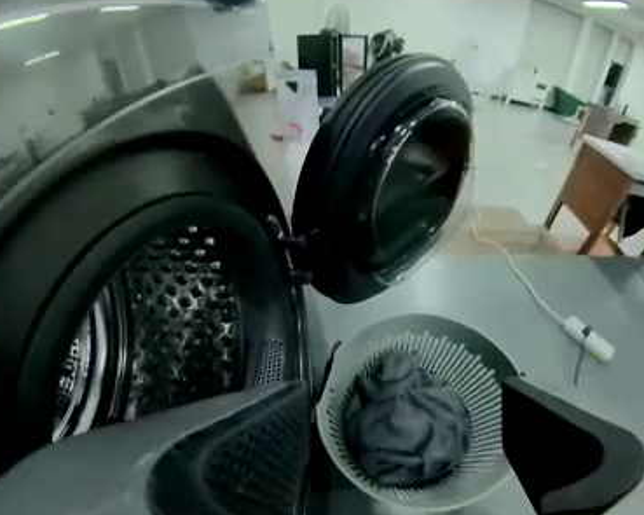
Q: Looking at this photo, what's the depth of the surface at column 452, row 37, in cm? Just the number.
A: 382.8
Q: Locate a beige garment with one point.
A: no beige garment in view
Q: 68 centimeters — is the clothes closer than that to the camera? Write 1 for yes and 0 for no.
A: 1
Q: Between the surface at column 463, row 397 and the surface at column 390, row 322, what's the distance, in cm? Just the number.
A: 30.3
